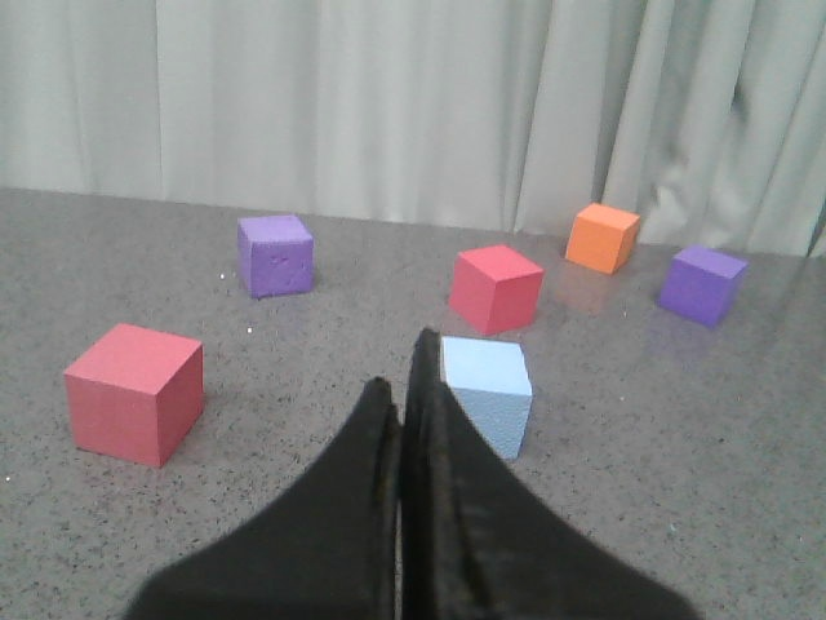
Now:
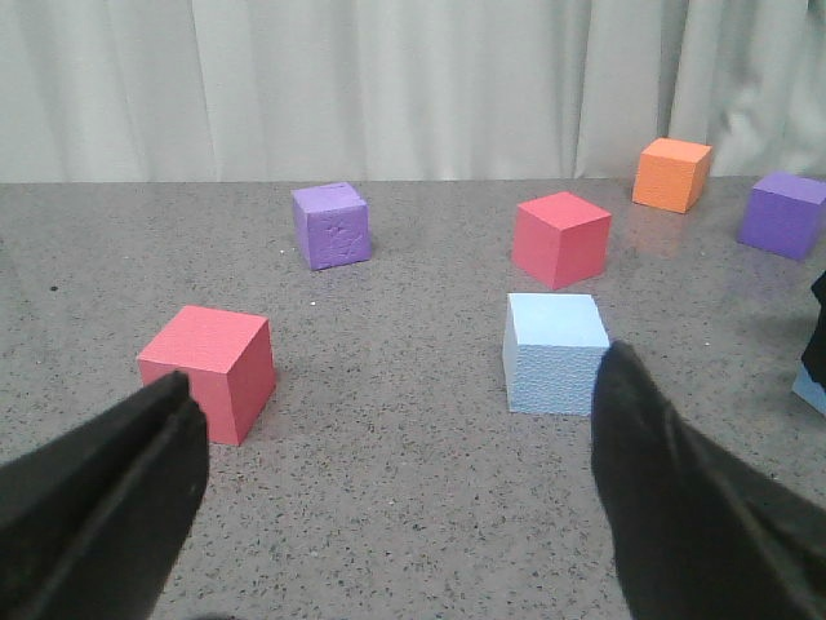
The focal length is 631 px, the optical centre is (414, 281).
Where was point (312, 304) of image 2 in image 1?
[249, 331]
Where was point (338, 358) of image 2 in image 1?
[270, 387]
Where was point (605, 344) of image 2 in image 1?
[528, 392]
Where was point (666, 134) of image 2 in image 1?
[600, 200]
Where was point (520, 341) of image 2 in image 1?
[449, 383]
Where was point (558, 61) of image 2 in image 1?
[506, 121]
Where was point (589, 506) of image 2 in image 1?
hidden
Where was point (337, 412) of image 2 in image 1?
[264, 440]
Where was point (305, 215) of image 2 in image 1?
[250, 243]
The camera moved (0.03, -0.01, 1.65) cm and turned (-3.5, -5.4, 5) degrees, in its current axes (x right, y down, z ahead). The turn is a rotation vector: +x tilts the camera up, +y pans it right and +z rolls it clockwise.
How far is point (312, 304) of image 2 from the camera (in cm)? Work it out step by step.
In image 1: (249, 331)
Lens distortion: small
Without the rotation = (249, 331) rotated by (3.5, 5.4, -5) degrees = (315, 303)
Disparity in x = 315 - 312 = 3 px, too small to triangulate
Estimated depth ~ 55.0 cm
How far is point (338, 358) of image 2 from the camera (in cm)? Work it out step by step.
In image 1: (270, 387)
Lens distortion: small
Without the rotation = (270, 387) rotated by (3.5, 5.4, -5) degrees = (340, 356)
Disparity in x = 340 - 338 = 2 px, too small to triangulate
Estimated depth ~ 48.5 cm
